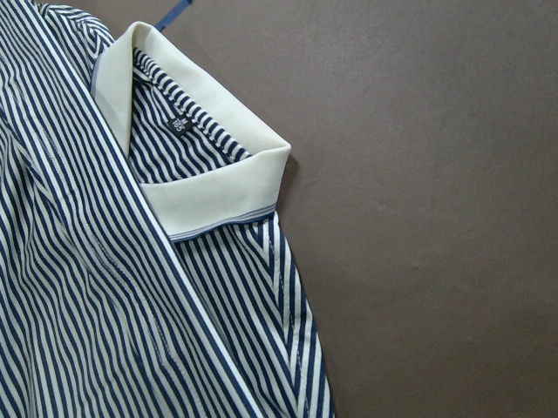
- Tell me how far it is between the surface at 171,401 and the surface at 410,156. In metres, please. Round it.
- 0.19 m.
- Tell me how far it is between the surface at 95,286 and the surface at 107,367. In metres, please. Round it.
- 0.05 m.
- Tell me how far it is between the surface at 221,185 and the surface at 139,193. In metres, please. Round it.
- 0.06 m.
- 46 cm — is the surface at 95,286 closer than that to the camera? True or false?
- True.
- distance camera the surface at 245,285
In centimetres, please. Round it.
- 22 cm.
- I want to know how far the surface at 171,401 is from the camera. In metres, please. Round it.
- 0.22 m.
